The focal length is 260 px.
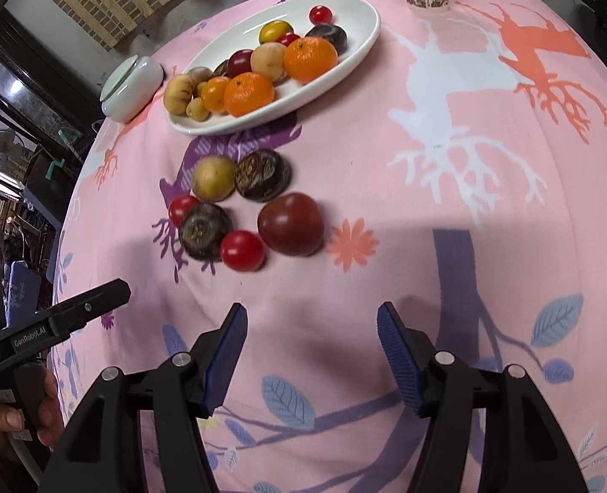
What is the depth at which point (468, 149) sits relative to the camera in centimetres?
13.8

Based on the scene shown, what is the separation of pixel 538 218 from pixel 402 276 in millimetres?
97

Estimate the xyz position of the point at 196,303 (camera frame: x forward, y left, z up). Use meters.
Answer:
(0.192, 0.085, -0.045)

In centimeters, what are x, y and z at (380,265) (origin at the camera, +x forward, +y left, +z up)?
(14.6, -4.4, -1.1)

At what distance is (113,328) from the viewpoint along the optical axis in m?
0.23

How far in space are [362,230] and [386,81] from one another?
134 millimetres

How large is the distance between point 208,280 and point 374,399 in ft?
0.47

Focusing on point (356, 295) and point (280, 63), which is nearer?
point (356, 295)

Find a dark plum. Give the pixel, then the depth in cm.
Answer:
(292,223), 14.5 cm

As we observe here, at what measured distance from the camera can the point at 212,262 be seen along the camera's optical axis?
0.634 feet

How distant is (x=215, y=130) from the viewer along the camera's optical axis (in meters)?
0.19

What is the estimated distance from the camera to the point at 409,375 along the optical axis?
7.3cm

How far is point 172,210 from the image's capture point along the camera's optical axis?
0.20m

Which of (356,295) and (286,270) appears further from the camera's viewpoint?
(286,270)

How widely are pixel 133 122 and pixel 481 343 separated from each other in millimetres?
549

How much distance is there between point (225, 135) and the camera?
23.2 cm

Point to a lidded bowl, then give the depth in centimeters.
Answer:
(130, 88), 31.0 centimeters

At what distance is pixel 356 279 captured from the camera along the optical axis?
15.0cm

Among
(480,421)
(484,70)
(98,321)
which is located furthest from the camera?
(98,321)
